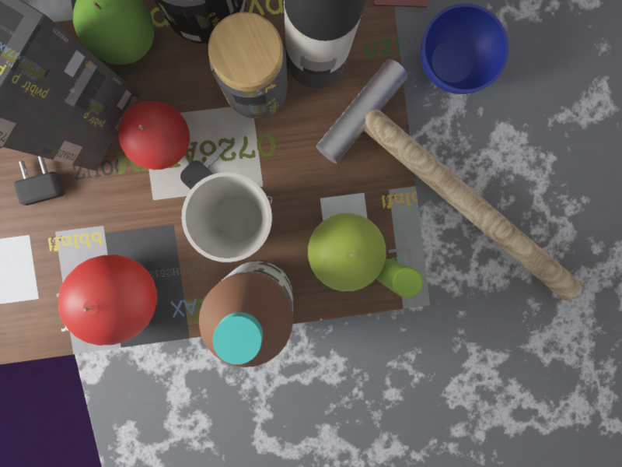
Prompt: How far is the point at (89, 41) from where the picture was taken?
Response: 37.9 centimetres

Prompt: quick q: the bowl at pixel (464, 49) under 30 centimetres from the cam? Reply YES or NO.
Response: NO

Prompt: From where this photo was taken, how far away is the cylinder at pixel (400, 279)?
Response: 36.1 centimetres

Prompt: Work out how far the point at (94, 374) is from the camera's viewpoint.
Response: 43.9 centimetres

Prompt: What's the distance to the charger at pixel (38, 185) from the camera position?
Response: 41.5 centimetres

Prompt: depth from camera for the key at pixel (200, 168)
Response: 43.3 centimetres

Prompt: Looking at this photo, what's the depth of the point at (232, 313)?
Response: 28.9 centimetres

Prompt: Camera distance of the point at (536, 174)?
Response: 45.3 centimetres

